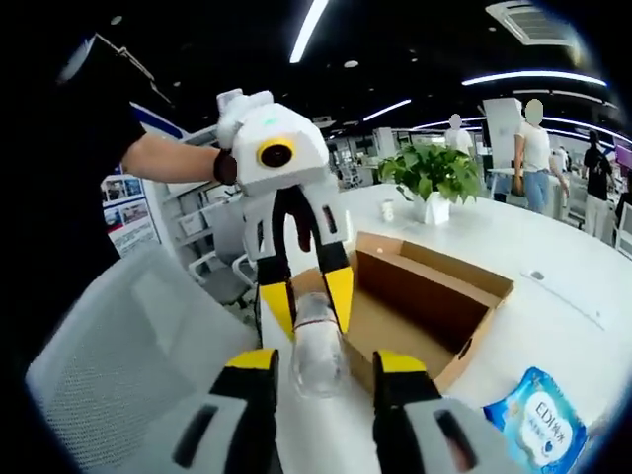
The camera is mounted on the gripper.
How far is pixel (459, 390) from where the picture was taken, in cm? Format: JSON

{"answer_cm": 18.3}

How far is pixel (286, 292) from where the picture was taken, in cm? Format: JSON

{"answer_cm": 15.3}

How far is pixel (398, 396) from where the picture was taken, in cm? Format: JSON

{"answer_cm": 6.5}

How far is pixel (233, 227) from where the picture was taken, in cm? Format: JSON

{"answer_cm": 148.4}

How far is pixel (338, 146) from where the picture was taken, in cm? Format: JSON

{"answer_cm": 557.5}

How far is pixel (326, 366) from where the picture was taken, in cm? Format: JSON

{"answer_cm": 8.9}

